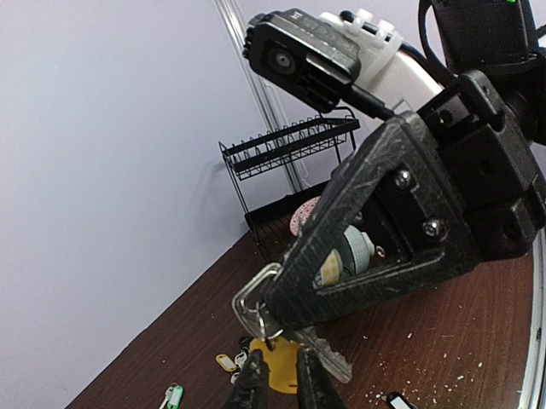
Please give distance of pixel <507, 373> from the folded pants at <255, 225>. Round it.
not in view

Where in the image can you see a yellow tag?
<281, 362>

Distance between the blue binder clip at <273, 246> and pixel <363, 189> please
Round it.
not found

